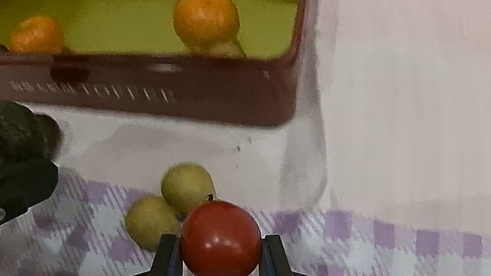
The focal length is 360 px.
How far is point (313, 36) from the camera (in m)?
0.22
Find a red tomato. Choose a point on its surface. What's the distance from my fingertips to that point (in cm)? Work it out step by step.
Where the fingertips would meet: pixel (221, 252), depth ≈ 12.9 cm
Red tomato: pixel (219, 232), depth ≈ 11.2 cm
Ahead = object depth - fingertip depth = 11.2 - 12.9 = -1.7 cm
Right of the fingertips ≈ -0.1 cm
Down from the fingertips ≈ -1.2 cm
Total distance = √(ahead² + right² + down²) = √((-1.7)² + (-0.1)² + (-1.2)²) = 2.1 cm
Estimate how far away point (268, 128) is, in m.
0.19
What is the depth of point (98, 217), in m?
0.18
